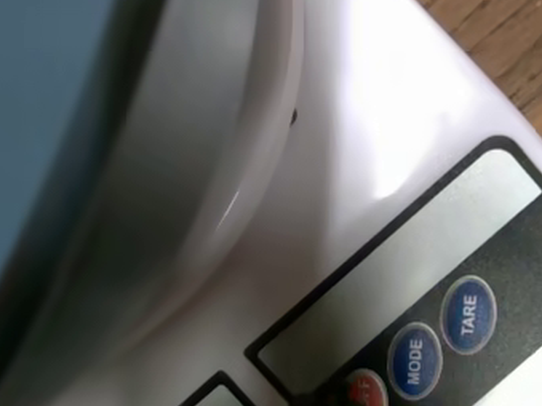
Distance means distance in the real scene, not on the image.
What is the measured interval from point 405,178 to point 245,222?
3.3 centimetres

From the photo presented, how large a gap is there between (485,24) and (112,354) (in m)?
0.112

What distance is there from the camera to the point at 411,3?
0.105 meters

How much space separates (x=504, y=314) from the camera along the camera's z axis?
98 mm

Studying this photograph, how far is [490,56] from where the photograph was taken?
12.1 cm

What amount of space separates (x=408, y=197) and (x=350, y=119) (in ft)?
0.064

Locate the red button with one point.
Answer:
(370, 403)

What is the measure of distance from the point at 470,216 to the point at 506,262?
0.46 inches

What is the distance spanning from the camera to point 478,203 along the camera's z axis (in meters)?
0.099

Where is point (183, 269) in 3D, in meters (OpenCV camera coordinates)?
(-0.017, 0.013, 0.103)

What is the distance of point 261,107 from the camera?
3.89 inches

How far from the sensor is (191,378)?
0.106m

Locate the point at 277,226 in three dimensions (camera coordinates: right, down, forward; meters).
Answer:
(0.002, 0.005, 0.105)

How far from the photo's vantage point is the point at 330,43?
0.347 ft

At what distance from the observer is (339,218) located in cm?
10.3
